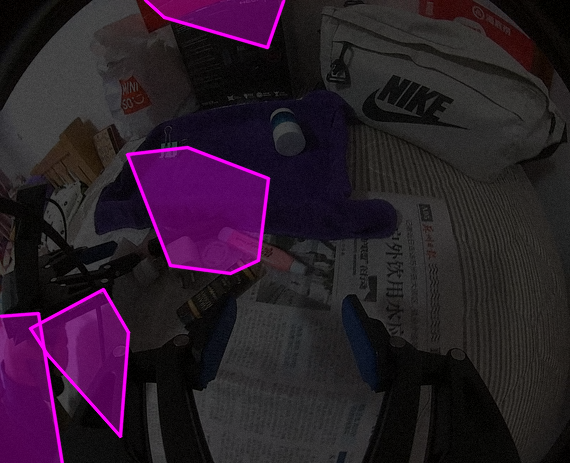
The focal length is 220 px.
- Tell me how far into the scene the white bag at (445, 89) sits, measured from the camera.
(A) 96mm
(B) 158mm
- B
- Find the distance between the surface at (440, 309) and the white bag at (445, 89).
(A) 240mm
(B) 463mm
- A
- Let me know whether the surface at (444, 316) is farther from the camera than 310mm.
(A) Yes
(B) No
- B
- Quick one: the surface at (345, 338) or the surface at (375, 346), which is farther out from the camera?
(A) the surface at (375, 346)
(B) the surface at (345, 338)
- B
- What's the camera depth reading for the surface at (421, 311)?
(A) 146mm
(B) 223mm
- A
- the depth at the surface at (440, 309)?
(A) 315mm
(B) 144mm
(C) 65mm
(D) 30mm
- B
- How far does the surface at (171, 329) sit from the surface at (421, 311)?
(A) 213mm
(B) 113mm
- A
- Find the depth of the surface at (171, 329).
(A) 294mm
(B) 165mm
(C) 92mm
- B
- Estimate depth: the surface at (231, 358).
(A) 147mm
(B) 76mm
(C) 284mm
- A
